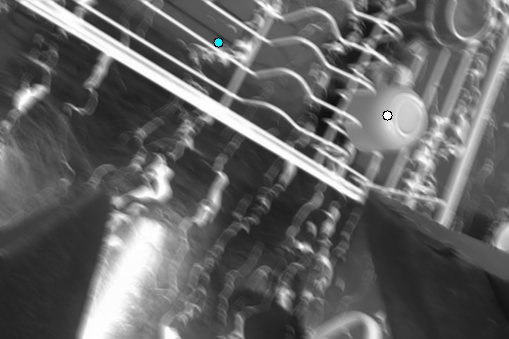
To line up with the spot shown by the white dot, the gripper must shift right.
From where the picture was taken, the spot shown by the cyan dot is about 41 cm away.
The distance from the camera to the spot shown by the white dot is 39 cm.
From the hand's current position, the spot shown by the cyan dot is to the left.
